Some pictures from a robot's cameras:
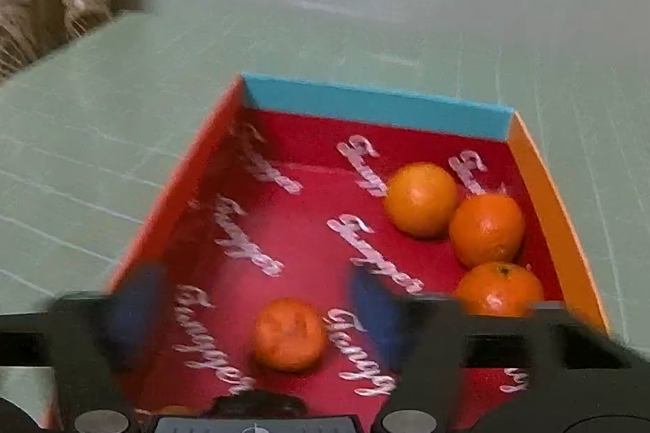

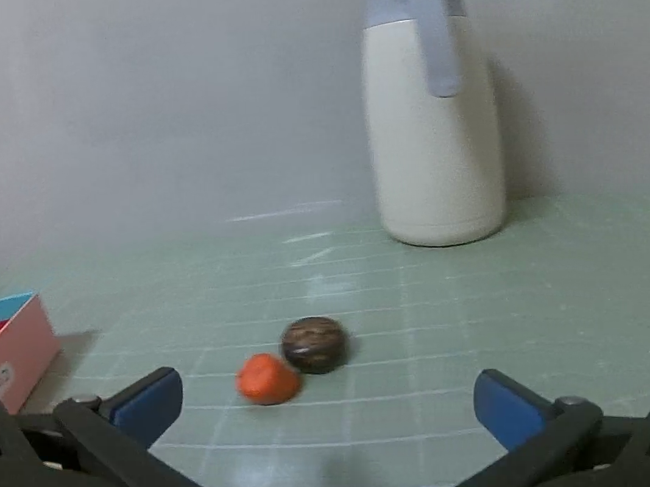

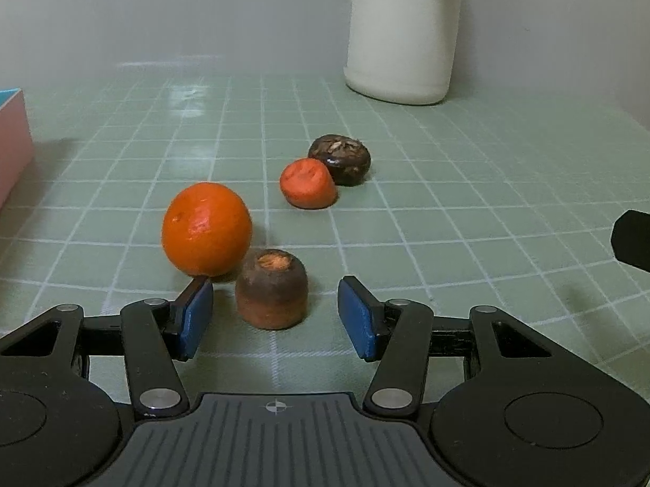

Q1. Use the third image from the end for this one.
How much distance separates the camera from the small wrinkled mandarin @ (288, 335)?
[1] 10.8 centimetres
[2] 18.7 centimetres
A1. [2]

